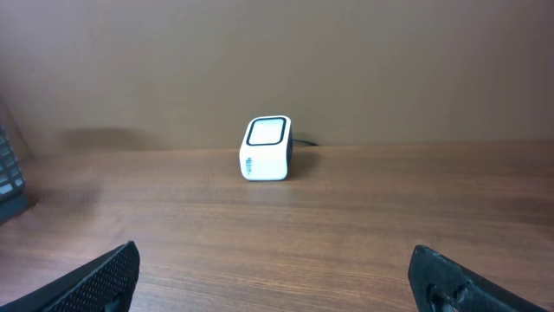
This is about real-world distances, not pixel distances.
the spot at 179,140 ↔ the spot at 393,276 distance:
596 mm
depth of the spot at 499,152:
503 mm
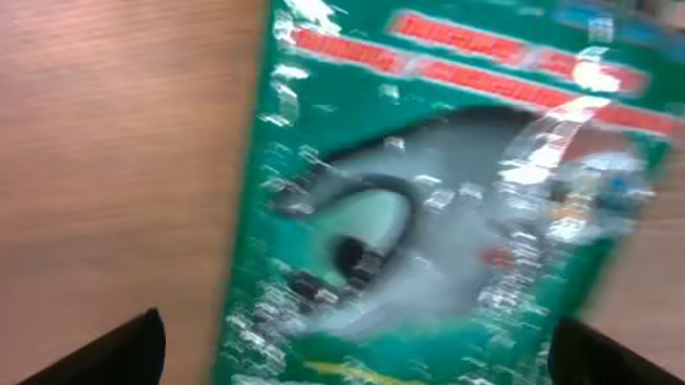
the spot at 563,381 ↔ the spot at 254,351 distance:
127 mm
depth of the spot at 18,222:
162 mm
